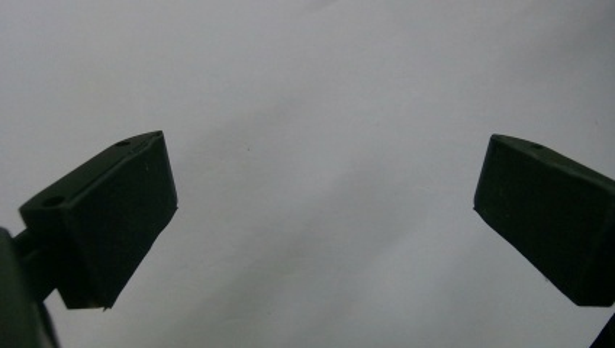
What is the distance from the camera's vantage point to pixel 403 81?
0.212 m

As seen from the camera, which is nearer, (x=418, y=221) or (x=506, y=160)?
(x=506, y=160)

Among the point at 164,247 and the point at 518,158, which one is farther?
the point at 164,247

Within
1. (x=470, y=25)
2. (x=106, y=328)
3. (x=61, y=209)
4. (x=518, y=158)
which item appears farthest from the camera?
(x=470, y=25)

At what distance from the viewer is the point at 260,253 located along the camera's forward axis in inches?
6.14

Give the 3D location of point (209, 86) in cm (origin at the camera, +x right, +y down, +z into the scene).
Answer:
(-6.4, -5.7, 20.4)

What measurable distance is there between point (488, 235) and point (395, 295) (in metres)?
0.061

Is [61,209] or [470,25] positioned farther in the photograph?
[470,25]

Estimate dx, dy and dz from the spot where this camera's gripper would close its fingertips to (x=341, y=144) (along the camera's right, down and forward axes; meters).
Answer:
(0.015, -0.013, 0.080)

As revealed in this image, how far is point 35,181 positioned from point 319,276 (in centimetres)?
16.0

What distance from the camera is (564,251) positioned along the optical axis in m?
0.068

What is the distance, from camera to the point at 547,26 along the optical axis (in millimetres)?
242

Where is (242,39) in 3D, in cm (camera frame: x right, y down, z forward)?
(-4.6, -9.6, 22.5)

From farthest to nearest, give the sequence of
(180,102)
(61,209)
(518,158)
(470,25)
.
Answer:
(470,25) → (180,102) → (518,158) → (61,209)

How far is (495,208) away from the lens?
8.8 cm

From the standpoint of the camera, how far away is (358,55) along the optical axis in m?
0.221

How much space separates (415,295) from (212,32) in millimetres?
215

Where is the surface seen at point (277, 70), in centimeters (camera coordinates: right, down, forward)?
(-2.0, -7.0, 21.3)

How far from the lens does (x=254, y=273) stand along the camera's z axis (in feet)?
0.497

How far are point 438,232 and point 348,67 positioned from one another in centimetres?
12.3

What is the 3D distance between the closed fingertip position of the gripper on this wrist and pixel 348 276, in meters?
0.072

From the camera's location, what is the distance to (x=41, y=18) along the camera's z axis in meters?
0.227

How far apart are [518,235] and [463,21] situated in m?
0.221

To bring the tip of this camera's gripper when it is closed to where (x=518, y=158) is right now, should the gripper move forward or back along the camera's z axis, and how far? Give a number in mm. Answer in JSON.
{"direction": "back", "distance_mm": 29}

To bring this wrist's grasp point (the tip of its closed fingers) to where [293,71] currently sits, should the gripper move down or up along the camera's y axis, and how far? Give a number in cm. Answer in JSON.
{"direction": "up", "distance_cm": 6.4}

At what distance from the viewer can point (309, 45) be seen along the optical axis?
22.4 cm

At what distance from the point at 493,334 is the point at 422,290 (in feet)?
0.116
